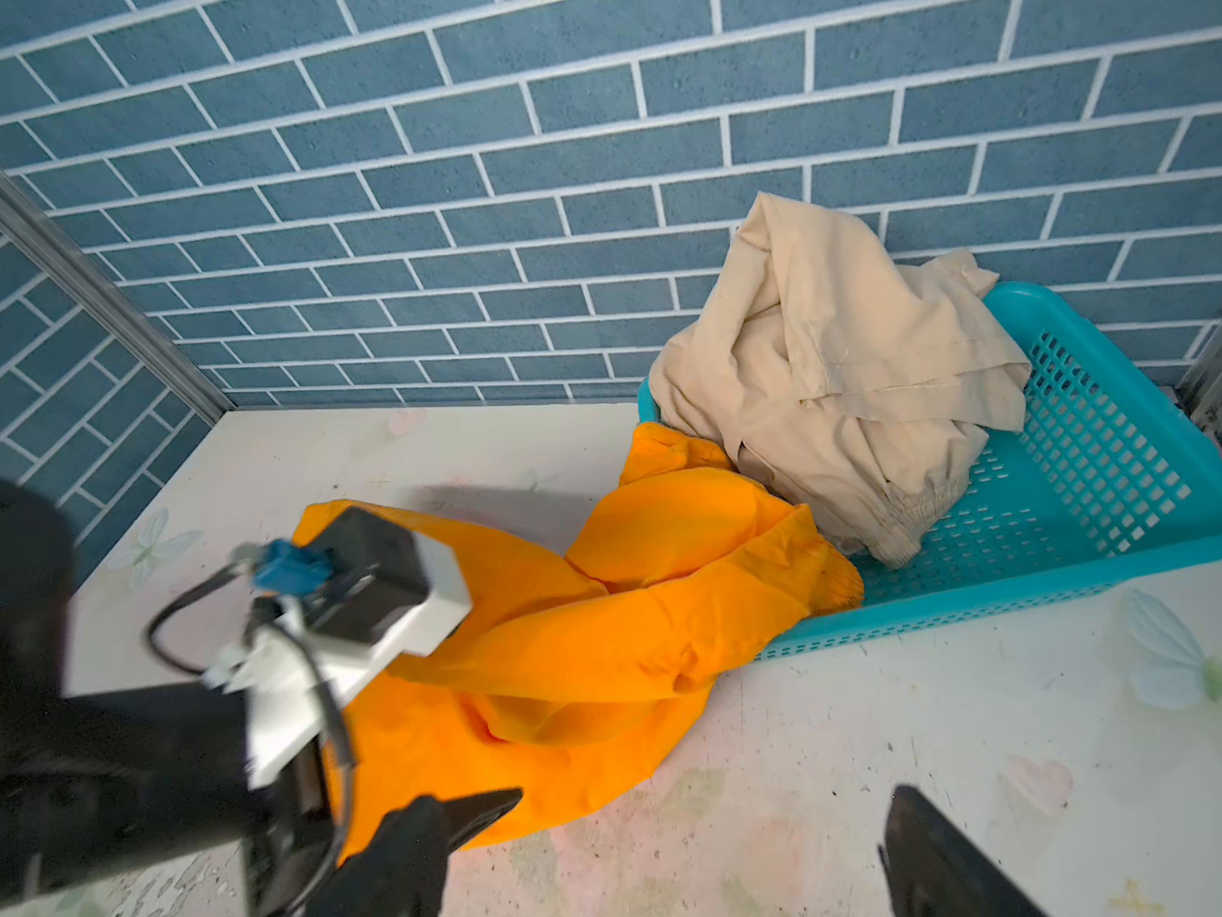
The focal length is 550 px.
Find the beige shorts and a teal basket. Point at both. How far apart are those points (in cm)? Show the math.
Beige shorts: at (831, 377), depth ≈ 37.6 cm
Teal basket: at (1109, 503), depth ≈ 39.8 cm
Offset across the image ≈ 22.4 cm
Depth offset = 39.8 − 37.6 = 2.2 cm
Distance = √(offset across the image² + depth offset²) = √(22.4² + 2.2²) = 22.5 cm
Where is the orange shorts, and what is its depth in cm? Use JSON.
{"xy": [622, 635], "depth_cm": 29.3}
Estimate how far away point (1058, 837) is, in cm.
33.2
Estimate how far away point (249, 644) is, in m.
0.198
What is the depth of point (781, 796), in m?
0.372
